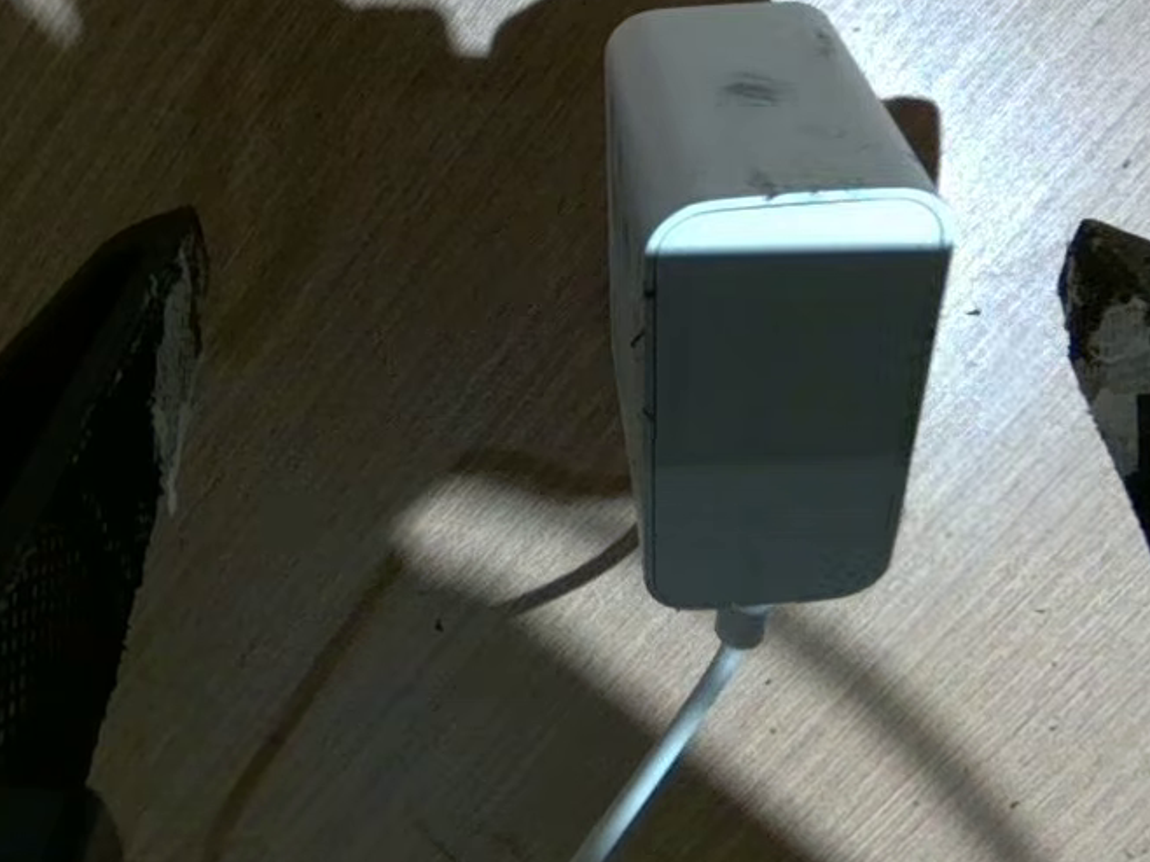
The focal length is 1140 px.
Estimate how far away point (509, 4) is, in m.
0.15
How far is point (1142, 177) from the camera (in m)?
0.16
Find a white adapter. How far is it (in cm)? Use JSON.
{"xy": [776, 208], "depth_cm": 10.2}
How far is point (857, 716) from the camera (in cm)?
18.5
